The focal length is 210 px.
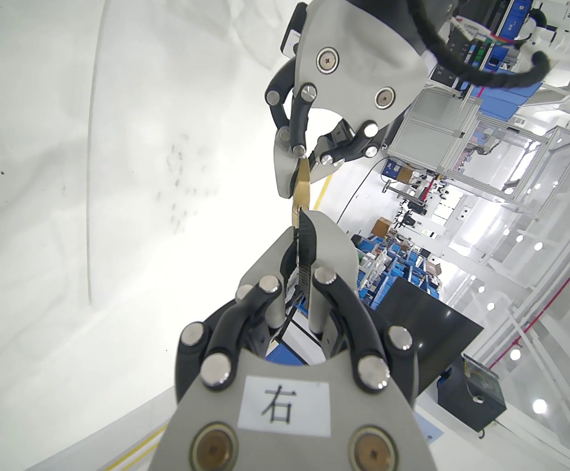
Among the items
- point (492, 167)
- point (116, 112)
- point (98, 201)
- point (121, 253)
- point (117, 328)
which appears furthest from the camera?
point (492, 167)

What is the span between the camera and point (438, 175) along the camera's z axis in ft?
8.679

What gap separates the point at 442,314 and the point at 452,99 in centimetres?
235.2

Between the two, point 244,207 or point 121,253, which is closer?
point 121,253

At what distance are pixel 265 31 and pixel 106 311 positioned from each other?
0.367 meters

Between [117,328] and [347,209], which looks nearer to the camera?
[117,328]

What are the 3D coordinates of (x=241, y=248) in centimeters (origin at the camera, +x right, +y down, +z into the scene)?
(-8.1, 3.8, 38.3)

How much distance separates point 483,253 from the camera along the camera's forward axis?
5.052 metres

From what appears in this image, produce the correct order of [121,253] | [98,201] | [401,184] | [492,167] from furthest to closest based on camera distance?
[401,184] → [492,167] → [121,253] → [98,201]

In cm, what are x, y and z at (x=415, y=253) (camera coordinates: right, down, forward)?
(352.8, 70.6, 574.1)

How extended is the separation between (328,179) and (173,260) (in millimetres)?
2011

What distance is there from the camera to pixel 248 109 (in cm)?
24.9

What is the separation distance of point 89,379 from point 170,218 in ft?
0.876

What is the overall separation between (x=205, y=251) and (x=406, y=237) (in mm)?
7021

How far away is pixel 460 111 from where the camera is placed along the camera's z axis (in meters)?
2.265

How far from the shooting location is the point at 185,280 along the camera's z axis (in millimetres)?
315

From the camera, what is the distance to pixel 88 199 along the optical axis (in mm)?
175

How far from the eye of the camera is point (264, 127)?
0.920 ft

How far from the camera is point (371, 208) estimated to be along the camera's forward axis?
4.247 meters

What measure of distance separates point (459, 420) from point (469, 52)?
13.659 ft

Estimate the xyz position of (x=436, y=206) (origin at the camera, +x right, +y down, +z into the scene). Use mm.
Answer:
(4106, -578, 5686)

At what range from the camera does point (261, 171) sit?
1.053ft

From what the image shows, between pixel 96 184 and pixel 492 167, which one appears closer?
pixel 96 184
